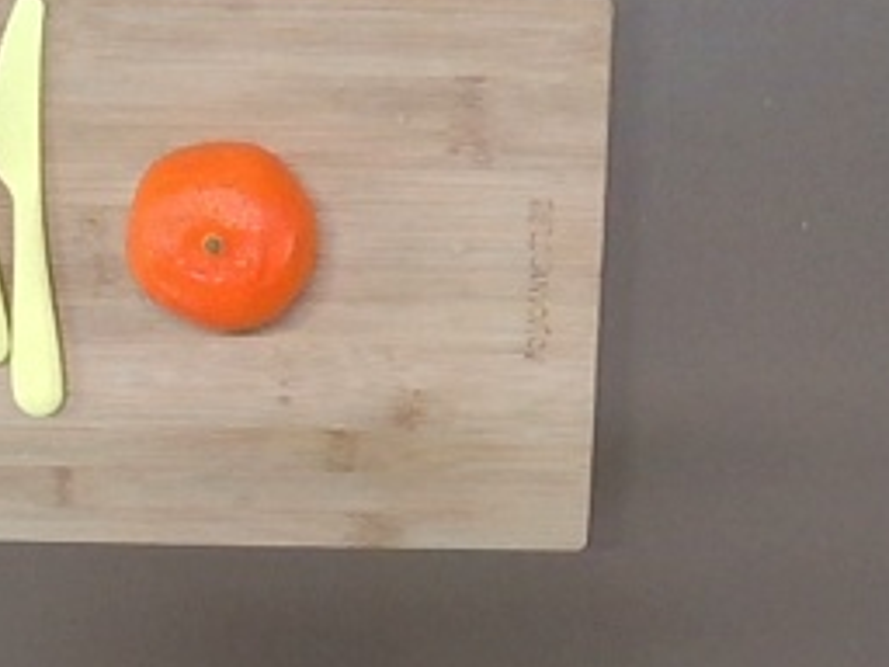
If I nudge the orange located at (223, 227) closer to the yellow knife located at (15, 105), which way does it travel in the photo, right or left?
Left.
Would the left-right distance between the yellow knife located at (15, 105) and the orange located at (223, 227) start shrinking if the yellow knife located at (15, 105) rolled toward the right of the picture?
Yes.
